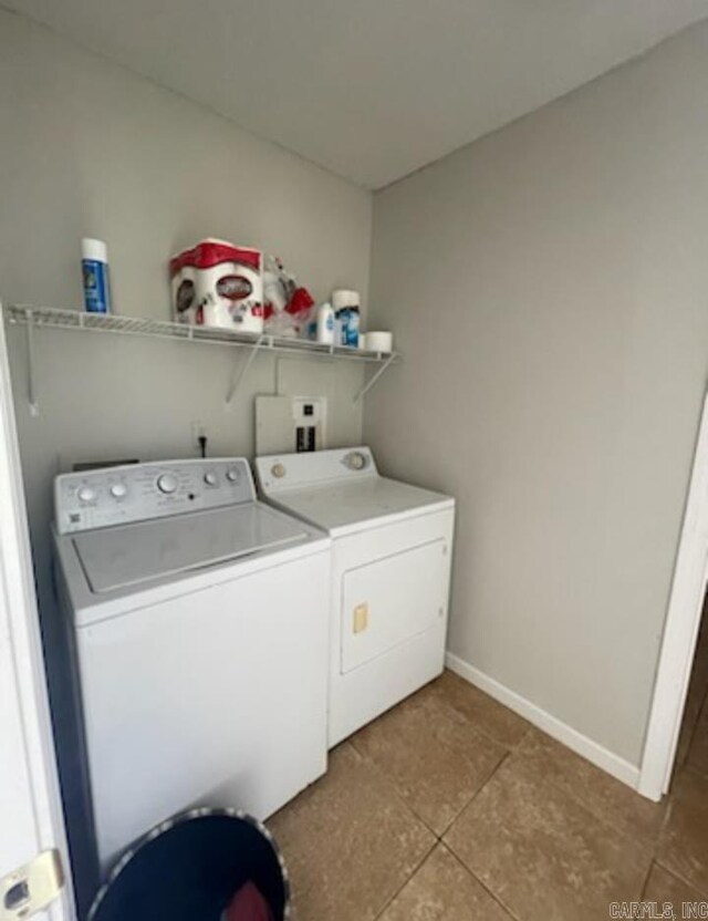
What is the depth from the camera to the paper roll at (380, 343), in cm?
208.4
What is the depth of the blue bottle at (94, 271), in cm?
132.0
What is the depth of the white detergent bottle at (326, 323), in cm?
185.1
